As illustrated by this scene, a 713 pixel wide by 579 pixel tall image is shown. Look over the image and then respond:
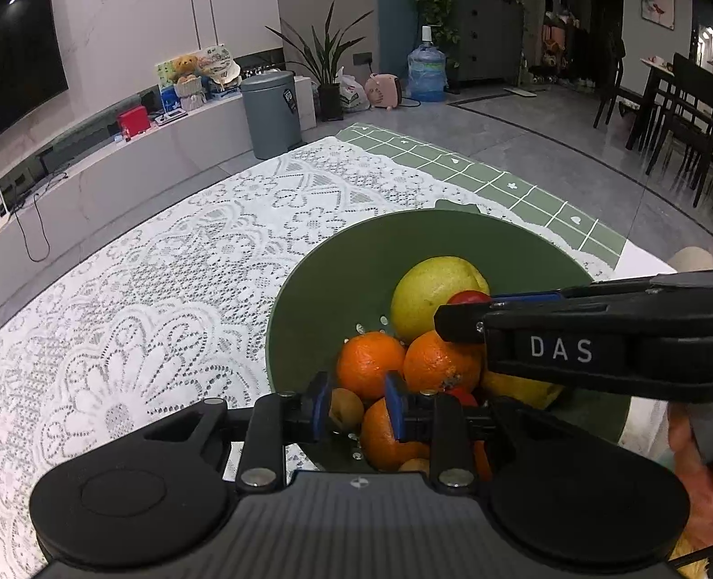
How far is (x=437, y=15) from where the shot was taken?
1.841 m

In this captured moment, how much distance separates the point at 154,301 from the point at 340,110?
186.4 cm

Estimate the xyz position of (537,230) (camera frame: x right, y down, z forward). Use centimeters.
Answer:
(20.7, -6.9, 34.4)

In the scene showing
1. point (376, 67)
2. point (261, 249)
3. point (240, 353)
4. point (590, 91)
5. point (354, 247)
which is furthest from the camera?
point (590, 91)

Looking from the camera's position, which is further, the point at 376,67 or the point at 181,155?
the point at 376,67

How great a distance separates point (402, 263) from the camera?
23.7 centimetres

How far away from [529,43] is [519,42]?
0.774 meters

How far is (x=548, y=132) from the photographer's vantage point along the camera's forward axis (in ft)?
5.759

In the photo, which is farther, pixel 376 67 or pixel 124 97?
pixel 376 67

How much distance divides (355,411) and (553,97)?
372.1 cm

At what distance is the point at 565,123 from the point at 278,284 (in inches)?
103.10

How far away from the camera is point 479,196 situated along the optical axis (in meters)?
0.391

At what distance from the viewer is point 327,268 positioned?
208mm

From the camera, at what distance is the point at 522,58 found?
8.316 feet

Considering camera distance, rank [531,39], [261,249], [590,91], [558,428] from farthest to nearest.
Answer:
[590,91] > [531,39] > [261,249] > [558,428]

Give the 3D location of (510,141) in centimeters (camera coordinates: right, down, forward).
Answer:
(84.5, -82.1, 159.1)

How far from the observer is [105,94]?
1088mm

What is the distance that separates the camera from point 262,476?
0.060 meters

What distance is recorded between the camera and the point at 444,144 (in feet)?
5.051

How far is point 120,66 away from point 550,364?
74.83 inches

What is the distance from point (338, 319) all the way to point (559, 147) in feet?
6.548

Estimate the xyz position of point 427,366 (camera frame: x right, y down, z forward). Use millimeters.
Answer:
(38, 41, 175)

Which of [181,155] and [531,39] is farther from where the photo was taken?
[531,39]
